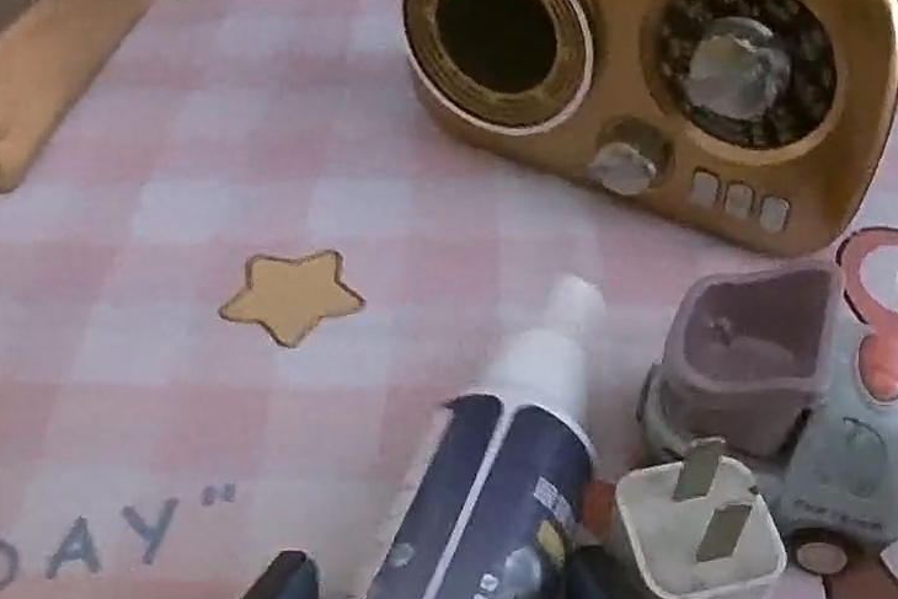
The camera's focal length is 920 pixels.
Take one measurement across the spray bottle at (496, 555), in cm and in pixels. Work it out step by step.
Real span ≈ 2.8 cm
Edges: (395, 507), (555, 583)
Apparent span = sqrt((555 - 395)^2 + (583 - 507)^2) = 177 px
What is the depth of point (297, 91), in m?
0.291
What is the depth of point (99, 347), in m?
0.213
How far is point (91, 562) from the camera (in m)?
0.173
